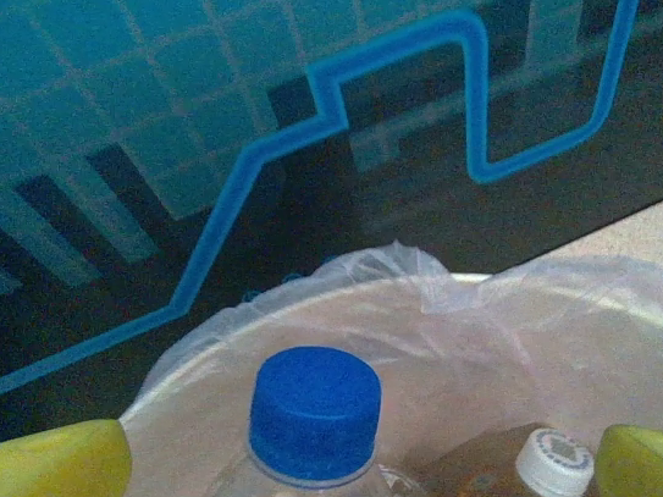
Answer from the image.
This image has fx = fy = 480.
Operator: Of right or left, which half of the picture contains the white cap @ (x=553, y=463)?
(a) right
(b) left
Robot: a
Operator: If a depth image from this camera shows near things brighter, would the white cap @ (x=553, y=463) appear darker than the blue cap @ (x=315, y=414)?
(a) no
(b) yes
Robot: b
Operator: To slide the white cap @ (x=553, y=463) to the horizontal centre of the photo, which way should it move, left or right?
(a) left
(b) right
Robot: a
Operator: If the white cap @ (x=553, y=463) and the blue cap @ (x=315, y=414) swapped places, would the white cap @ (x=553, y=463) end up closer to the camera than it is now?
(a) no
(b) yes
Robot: b
